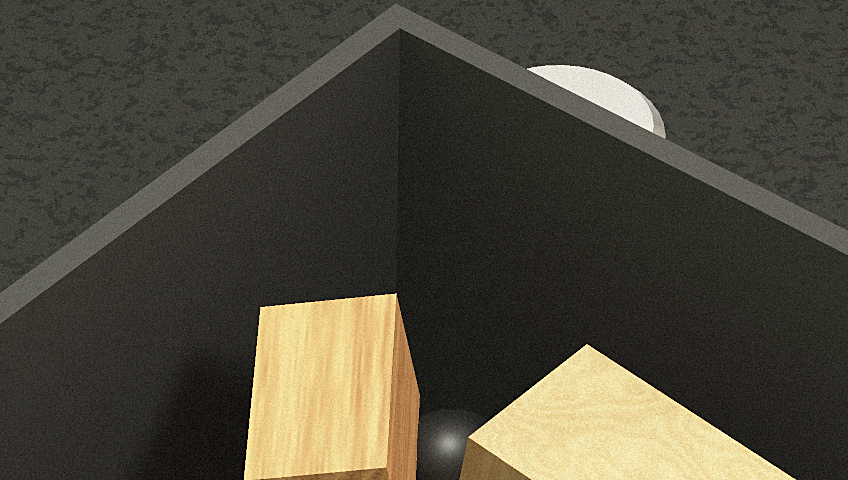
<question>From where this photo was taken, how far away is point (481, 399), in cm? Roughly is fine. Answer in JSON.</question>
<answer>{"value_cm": 120}</answer>
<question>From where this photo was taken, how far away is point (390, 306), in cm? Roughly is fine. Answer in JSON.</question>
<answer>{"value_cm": 105}</answer>
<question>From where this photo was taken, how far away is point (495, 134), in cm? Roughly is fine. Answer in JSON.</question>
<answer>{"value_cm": 112}</answer>
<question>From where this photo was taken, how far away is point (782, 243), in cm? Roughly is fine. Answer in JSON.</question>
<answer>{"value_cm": 106}</answer>
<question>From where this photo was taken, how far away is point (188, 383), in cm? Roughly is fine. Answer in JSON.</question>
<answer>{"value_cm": 112}</answer>
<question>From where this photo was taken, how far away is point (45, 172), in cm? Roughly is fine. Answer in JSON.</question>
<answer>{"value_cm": 133}</answer>
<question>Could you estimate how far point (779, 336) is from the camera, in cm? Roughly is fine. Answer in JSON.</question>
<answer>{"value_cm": 108}</answer>
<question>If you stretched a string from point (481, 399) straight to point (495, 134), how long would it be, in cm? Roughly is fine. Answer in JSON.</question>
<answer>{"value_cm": 11}</answer>
